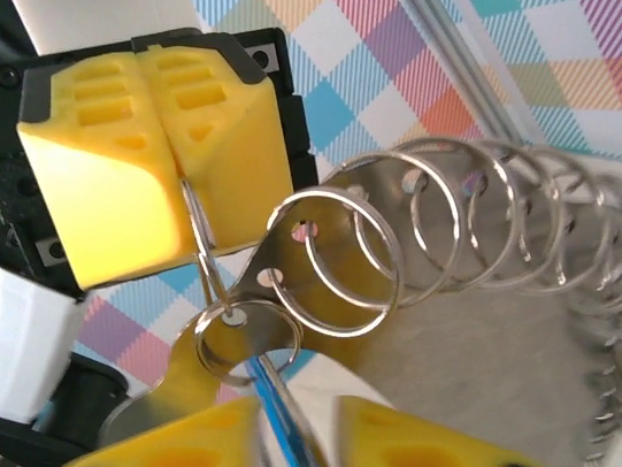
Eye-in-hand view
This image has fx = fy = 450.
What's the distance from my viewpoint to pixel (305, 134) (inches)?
6.3 inches.
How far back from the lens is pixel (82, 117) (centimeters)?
8.6 centimeters.
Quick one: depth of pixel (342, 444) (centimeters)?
7.0 centimeters.
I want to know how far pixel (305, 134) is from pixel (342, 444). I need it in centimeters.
11.3 centimeters.
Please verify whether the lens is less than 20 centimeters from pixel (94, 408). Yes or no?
No.
